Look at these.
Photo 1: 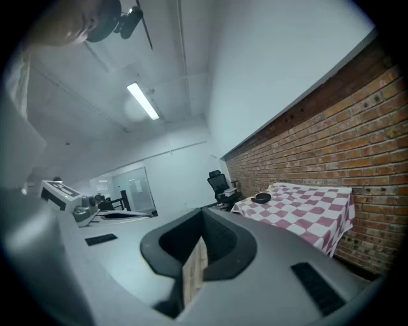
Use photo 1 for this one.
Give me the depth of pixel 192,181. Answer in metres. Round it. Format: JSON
{"result_m": 3.0}
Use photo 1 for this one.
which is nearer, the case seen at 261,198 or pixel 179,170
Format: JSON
{"result": "case seen at 261,198"}
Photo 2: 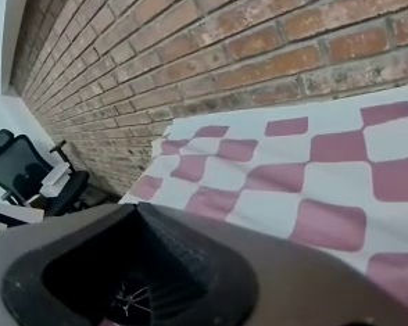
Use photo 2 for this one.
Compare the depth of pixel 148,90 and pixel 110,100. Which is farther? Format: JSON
{"result": "pixel 110,100"}
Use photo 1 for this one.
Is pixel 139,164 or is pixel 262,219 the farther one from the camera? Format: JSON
{"result": "pixel 139,164"}
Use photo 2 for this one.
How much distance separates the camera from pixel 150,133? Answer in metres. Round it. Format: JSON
{"result_m": 0.8}
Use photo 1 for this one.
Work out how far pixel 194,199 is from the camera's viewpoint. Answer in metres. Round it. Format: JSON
{"result_m": 2.9}
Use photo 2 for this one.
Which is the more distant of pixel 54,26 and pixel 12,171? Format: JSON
{"result": "pixel 12,171"}
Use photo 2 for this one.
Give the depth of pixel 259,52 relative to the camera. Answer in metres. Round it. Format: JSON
{"result_m": 0.4}
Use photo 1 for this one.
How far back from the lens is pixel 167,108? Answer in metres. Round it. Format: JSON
{"result_m": 2.5}
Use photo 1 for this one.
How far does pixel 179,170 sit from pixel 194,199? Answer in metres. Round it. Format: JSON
{"result_m": 1.0}
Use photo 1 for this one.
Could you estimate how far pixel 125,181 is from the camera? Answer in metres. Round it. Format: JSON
{"result_m": 3.1}
